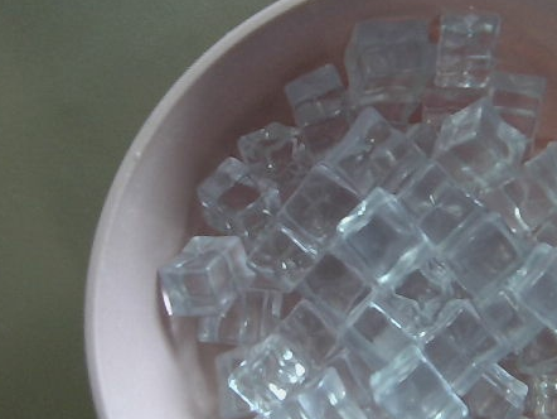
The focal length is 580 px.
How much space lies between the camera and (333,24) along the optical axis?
17.5 cm

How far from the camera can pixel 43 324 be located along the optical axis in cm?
26.8

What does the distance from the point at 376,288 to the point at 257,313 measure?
0.043 metres

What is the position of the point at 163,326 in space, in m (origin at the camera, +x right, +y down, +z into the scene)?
(-0.039, 0.040, 0.205)

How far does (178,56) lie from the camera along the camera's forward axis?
25.7 cm

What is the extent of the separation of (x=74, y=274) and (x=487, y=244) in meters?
0.177

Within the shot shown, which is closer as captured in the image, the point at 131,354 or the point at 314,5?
the point at 314,5

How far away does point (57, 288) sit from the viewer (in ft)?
0.873

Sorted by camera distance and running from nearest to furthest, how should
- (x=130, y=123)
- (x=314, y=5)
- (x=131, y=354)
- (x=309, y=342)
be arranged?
(x=314, y=5) → (x=131, y=354) → (x=309, y=342) → (x=130, y=123)

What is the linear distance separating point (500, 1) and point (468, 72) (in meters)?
0.028

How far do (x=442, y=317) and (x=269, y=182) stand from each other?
3.02 inches

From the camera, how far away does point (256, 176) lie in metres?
0.210

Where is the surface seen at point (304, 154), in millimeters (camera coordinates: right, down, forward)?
(9, -20, 207)

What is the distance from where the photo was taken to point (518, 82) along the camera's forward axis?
0.193 meters

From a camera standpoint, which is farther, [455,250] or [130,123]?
[130,123]

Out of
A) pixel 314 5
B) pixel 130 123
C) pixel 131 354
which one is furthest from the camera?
pixel 130 123

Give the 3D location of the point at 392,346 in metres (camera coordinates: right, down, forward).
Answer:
(0.039, 0.047, 0.196)

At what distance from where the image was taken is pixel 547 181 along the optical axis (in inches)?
7.52

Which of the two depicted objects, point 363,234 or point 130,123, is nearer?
point 363,234

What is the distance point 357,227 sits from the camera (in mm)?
194

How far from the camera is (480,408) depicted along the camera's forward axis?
0.678 feet

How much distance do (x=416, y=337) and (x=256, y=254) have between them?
0.204 feet

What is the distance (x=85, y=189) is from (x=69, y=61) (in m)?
0.056
